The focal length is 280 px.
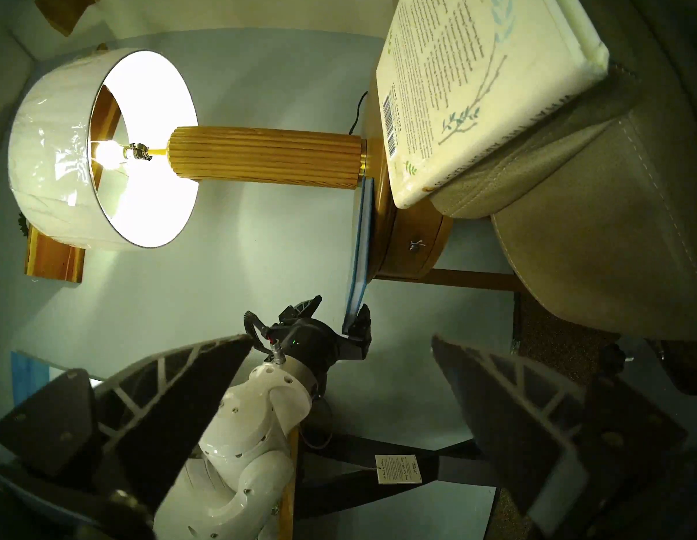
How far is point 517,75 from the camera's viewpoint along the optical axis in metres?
0.087

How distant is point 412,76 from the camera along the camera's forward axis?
16.8 centimetres

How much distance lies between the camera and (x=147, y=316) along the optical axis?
87.1cm

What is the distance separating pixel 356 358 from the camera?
1.269 feet

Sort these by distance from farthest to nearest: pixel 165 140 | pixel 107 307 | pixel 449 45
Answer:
pixel 107 307 → pixel 165 140 → pixel 449 45

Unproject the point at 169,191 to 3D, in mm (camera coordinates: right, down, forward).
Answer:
(-537, -236, 782)

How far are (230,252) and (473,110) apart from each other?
3.034ft

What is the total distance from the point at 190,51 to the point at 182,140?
2.842 feet

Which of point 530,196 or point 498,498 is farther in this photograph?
point 498,498

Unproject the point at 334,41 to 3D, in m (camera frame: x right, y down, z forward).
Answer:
(-0.055, -0.965, 1.069)

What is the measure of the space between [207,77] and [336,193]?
728 mm

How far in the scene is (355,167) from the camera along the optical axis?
584 millimetres

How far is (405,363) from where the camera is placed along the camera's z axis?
943 mm

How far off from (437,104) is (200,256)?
94.4cm

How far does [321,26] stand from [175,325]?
131.7 centimetres

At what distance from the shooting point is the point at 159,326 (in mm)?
872

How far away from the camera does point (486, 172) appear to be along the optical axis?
0.165m

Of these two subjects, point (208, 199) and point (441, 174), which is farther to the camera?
point (208, 199)

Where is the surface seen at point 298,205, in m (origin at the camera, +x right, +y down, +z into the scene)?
(-0.171, -0.226, 0.963)

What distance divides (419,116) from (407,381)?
913 mm

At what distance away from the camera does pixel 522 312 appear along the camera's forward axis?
96.5 centimetres

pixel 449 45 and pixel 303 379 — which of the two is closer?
pixel 449 45

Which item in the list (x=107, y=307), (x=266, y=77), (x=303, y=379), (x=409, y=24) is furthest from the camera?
(x=266, y=77)
